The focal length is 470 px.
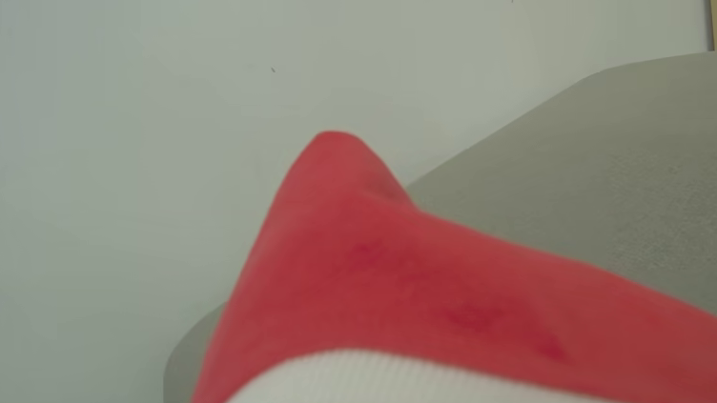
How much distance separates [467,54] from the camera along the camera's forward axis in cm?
90.4

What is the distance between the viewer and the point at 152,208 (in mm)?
632

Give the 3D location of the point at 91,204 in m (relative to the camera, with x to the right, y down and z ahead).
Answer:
(-0.336, 0.003, 0.591)

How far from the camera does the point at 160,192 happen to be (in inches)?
25.05

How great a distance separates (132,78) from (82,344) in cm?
35.5

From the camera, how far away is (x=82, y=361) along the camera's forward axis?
61.3 cm

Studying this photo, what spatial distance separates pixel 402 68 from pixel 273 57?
0.24 m

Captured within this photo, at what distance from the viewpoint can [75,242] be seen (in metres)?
0.59

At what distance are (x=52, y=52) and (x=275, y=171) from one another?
1.017 ft

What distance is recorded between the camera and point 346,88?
0.77 meters

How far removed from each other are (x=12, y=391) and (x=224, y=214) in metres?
0.35

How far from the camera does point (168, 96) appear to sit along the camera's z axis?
2.038ft

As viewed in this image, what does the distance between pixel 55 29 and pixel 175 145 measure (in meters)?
0.18

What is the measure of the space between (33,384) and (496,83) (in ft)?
3.04

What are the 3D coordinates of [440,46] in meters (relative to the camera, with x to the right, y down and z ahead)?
(0.148, -0.278, 0.864)

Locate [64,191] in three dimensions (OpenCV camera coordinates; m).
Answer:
(-0.358, -0.013, 0.572)

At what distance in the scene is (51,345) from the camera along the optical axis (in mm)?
588

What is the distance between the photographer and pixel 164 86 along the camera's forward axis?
0.62 m
